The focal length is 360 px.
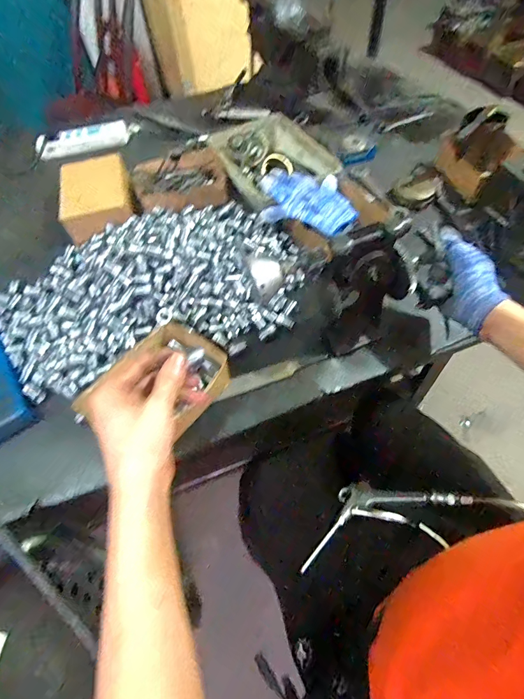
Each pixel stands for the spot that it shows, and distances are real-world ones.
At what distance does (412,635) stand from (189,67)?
98.56 inches

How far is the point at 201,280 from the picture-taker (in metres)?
0.539

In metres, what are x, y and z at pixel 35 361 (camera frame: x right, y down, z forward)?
(-0.328, 0.018, 0.521)

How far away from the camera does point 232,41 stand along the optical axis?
1.857 metres

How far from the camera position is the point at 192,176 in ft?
2.460

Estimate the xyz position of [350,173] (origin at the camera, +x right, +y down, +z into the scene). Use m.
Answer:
(0.183, -0.364, 0.747)

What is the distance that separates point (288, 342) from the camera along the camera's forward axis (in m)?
0.525

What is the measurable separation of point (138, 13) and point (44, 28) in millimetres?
472

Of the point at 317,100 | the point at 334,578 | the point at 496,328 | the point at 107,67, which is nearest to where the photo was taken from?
the point at 496,328

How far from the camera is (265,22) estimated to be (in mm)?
956

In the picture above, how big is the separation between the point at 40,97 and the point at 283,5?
1662 millimetres

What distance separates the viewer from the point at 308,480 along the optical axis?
59.6cm

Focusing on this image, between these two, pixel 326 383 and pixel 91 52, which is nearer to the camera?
pixel 326 383

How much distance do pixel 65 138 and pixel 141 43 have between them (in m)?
1.525

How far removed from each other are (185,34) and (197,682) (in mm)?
2489

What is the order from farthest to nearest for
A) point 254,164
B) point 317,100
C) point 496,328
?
point 317,100 → point 254,164 → point 496,328

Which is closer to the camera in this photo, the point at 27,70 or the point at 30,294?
the point at 30,294

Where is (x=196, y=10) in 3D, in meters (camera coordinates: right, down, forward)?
(-0.326, -1.676, 1.781)

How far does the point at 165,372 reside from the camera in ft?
0.980

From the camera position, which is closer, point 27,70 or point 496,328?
point 496,328

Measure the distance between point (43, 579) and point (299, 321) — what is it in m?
0.422

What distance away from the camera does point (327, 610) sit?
469 mm

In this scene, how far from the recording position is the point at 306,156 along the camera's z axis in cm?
73.3
